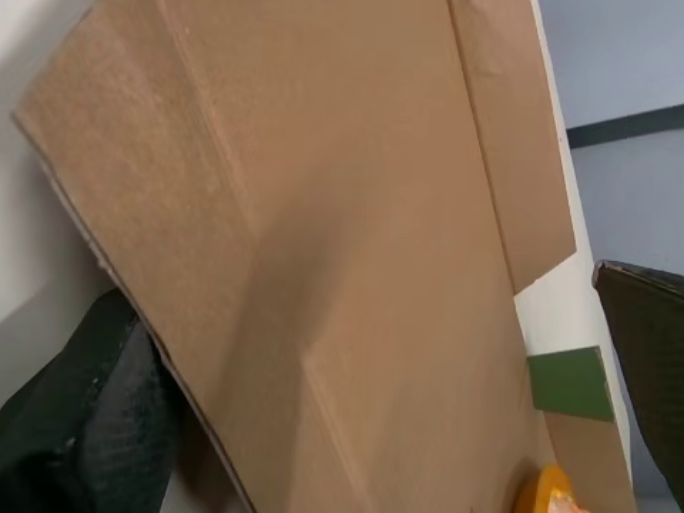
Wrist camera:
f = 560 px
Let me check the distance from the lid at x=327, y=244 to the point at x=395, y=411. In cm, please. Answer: 5.3 centimeters
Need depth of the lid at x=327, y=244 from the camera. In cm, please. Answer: 13.6 centimeters
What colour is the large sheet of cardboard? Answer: Plain brown
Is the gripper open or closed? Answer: Open
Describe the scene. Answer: A large piece of brown, creased cardboard fills most of the view, lying at an angle over a pale surface. Dark gripper parts show at the lower left and right edges, and a small green patch and a yellow-orange object are near the lower right. A bluish-grey area with a dark stripe is at the upper right.
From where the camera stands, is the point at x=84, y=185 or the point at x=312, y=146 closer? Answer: the point at x=84, y=185
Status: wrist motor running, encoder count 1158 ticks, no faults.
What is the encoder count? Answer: The encoder count is 1158 ticks.
